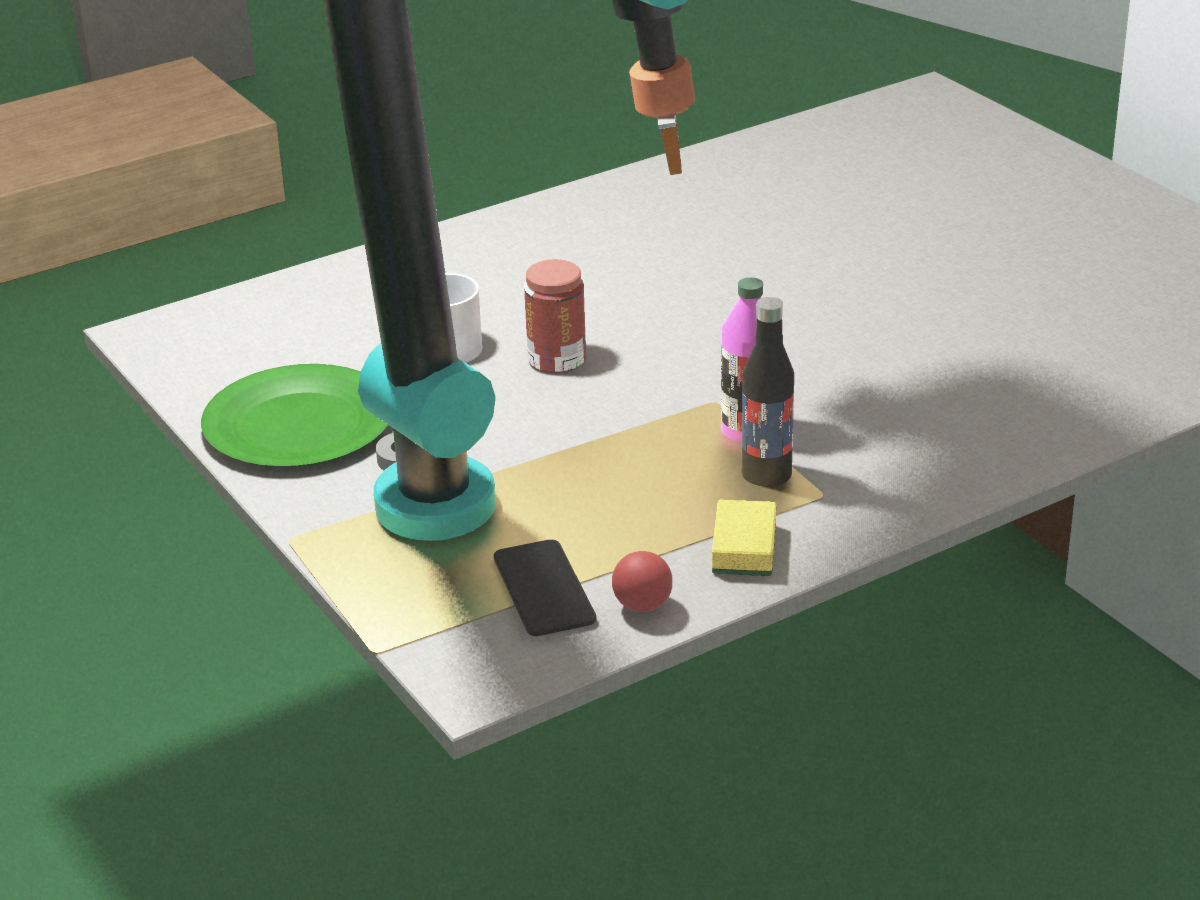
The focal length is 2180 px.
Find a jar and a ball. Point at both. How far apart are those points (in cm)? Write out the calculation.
Jar: at (555, 316), depth ≈ 276.3 cm
Ball: at (642, 581), depth ≈ 234.4 cm
Difference in the image plane ≈ 32.6 cm
Depth difference = 276.3 - 234.4 = 41.9 cm
Total distance = √(difference in the image plane² + depth difference²) = √(32.6² + 41.9²) = 53.1 cm
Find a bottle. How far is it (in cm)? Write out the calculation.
Pixel: (768, 401)
Edge pixels: (742, 391), (793, 392)
Size in the image = √((793 - 742)² + (392 - 391)²) = 51 px
Actual size ≈ 5.9 cm
Distance from the camera = focal length · actual size / size in the image = 2180 · 5.9 / 51 = 252.2 cm
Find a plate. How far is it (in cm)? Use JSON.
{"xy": [290, 416], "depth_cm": 273.7}
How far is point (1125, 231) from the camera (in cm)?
310.2
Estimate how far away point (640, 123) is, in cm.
559.0
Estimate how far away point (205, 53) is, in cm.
580.2
